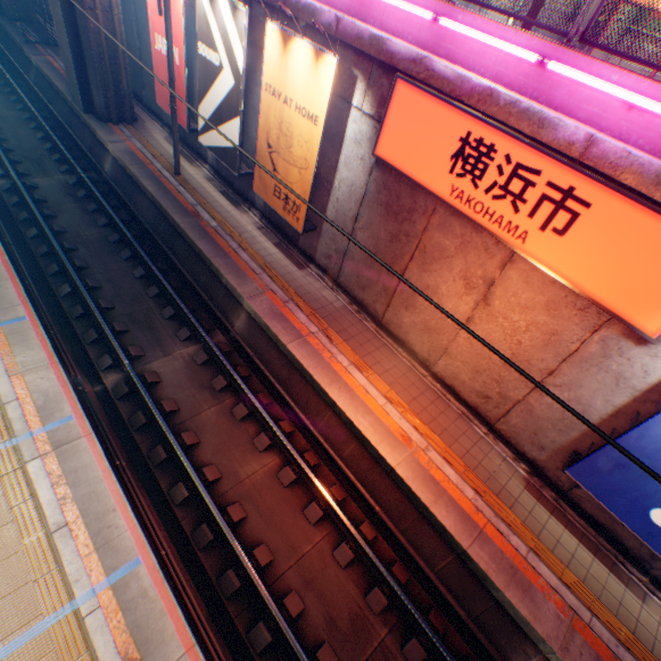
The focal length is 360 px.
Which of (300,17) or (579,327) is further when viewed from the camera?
(300,17)

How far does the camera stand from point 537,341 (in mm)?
7368

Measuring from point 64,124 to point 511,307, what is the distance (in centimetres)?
2054

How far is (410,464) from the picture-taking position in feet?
26.2

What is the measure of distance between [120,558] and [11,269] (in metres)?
7.68

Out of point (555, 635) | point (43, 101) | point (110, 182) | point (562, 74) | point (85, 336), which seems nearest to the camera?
point (562, 74)

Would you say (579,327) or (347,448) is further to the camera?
(347,448)

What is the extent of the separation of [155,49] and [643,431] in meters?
18.3

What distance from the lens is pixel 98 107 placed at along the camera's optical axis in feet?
50.7

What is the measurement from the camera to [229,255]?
37.9 ft

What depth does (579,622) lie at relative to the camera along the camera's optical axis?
259 inches

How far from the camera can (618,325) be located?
20.4 ft

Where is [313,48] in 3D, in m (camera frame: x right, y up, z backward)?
(-0.37, 6.30, -8.22)

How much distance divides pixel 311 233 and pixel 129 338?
6.08 meters

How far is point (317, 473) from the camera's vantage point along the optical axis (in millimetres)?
8646

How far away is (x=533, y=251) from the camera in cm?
672

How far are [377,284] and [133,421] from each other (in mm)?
6979

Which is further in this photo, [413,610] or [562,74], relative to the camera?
[413,610]

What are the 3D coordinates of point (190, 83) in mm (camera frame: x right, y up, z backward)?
(-5242, 9257, -13879)

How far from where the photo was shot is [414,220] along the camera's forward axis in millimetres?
8575

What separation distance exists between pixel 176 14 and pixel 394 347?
41.1ft

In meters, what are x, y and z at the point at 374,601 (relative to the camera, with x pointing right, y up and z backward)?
(0.88, -5.32, -7.07)

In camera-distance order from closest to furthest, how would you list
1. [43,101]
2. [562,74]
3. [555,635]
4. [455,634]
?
[562,74] < [555,635] < [455,634] < [43,101]
